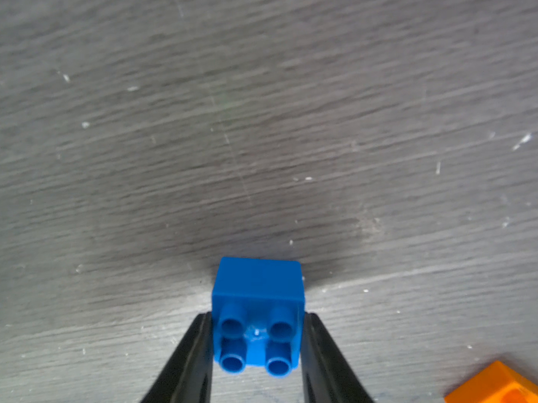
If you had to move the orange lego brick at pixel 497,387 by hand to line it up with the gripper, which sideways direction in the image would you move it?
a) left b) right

a

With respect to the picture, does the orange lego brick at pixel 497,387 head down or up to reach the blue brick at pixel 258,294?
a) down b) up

b

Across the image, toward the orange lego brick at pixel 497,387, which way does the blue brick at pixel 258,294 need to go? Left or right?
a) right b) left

a

